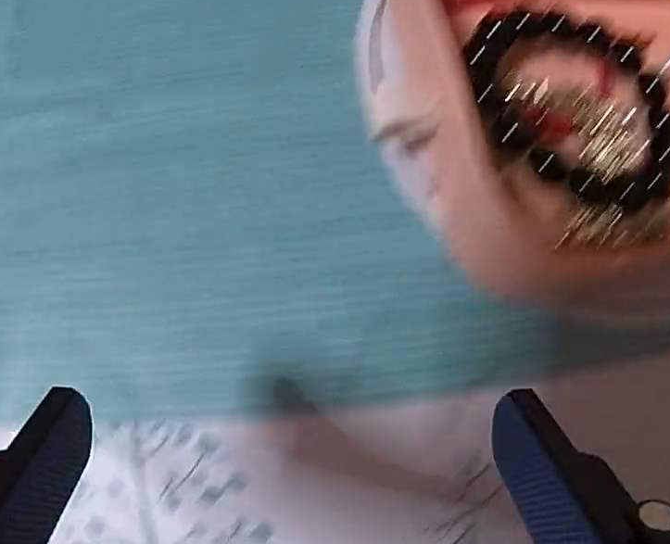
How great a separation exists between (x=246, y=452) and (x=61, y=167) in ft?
0.408

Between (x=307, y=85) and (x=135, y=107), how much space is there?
6.6cm

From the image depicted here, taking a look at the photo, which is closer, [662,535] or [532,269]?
[662,535]

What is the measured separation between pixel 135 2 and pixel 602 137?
0.198 m

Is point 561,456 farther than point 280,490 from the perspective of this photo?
No

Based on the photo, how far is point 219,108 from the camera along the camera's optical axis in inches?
7.95

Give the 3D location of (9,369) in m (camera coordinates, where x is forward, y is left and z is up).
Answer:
(0.176, 0.113, -0.036)

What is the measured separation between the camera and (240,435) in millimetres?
174

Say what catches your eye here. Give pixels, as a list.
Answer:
- teal band (122, 174)
- black bead bracelet (572, 109)

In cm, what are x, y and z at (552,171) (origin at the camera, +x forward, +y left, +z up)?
(17.9, -7.3, 3.3)

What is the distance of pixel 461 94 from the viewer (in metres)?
0.151

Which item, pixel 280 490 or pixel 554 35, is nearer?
pixel 280 490

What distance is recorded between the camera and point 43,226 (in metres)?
0.189

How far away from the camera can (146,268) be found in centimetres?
18.6

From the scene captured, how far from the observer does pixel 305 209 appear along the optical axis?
0.193 metres

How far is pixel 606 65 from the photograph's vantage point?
19.8cm

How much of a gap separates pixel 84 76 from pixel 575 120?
0.626 ft

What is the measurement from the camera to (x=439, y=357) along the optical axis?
182 millimetres
